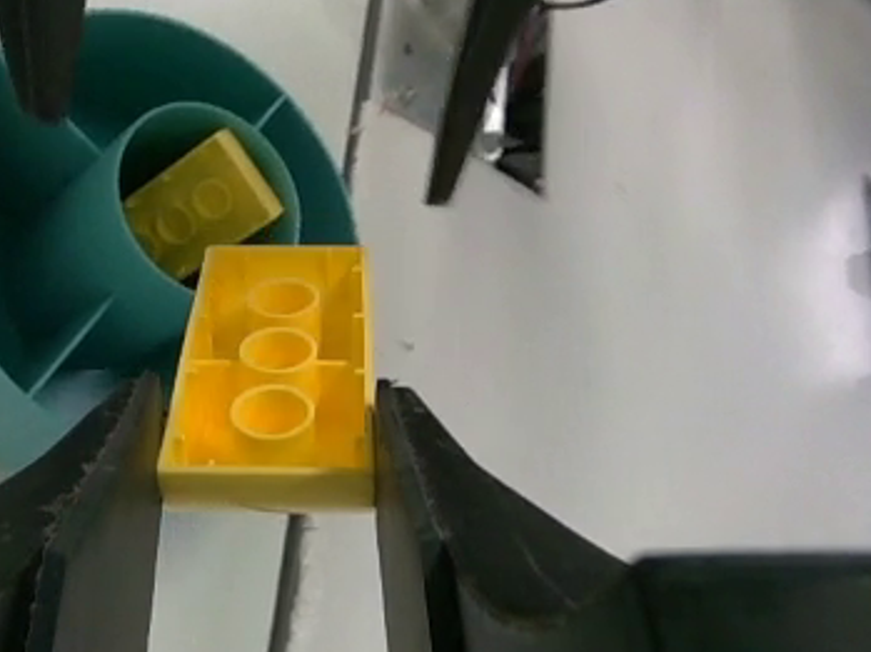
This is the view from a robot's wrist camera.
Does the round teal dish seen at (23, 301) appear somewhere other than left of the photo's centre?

No.

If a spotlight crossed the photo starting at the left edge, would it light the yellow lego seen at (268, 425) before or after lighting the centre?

Before.

